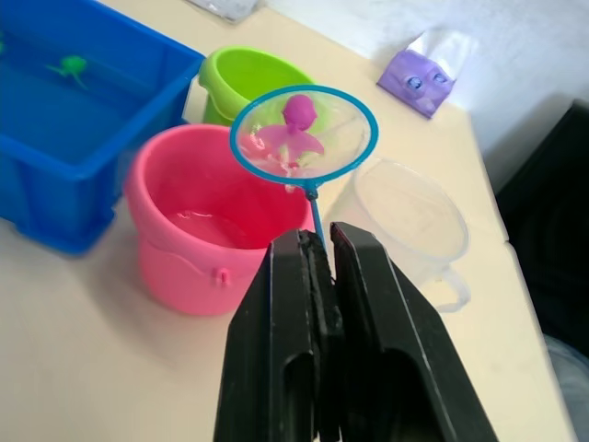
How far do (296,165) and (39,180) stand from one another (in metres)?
0.146

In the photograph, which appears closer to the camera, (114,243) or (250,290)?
(250,290)

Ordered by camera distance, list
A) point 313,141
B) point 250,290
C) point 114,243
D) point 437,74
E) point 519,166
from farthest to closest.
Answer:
point 519,166 > point 437,74 > point 114,243 > point 313,141 > point 250,290

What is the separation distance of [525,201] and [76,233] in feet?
2.963

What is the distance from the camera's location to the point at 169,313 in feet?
0.821

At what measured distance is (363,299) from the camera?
6.3 cm

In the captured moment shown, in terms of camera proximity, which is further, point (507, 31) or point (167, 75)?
point (507, 31)

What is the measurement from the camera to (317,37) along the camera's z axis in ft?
2.376

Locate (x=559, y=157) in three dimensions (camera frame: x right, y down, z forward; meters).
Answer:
(0.564, -0.134, 0.758)

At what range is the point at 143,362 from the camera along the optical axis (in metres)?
0.224

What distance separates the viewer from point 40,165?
7.34 inches

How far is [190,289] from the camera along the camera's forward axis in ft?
0.697

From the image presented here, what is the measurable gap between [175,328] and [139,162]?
11.6cm

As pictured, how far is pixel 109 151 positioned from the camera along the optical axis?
0.211 metres

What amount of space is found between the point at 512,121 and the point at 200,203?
0.812 meters

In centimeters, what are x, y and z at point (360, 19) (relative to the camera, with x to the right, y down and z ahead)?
(12.9, -39.5, 70.6)

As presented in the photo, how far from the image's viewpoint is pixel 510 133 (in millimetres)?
834
